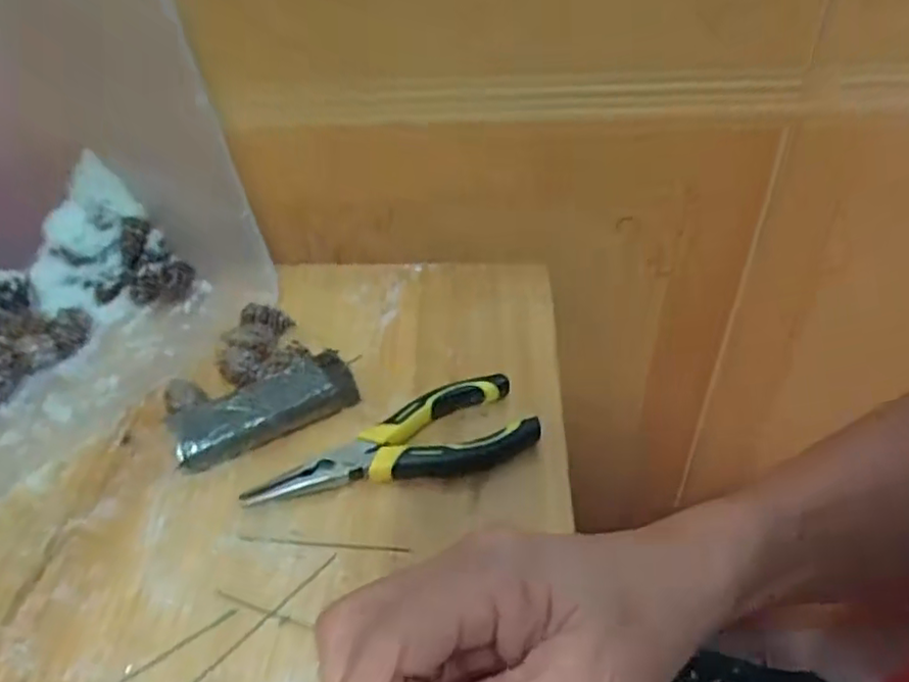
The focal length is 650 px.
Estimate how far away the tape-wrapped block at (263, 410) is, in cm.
38.5
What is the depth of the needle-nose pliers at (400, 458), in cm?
36.2
